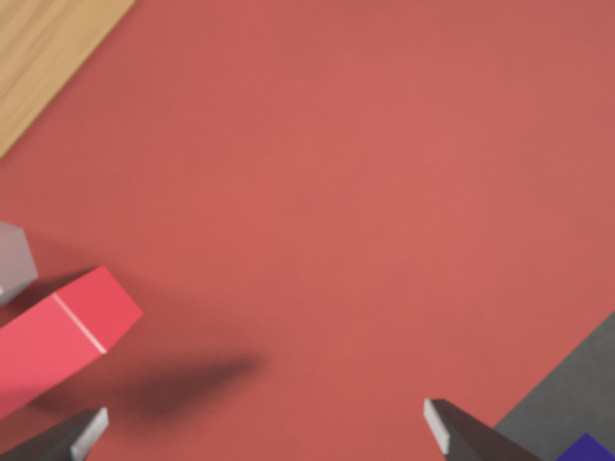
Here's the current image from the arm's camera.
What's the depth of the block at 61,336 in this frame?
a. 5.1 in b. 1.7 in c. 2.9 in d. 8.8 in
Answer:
a
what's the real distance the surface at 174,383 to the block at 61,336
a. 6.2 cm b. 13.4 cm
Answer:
a
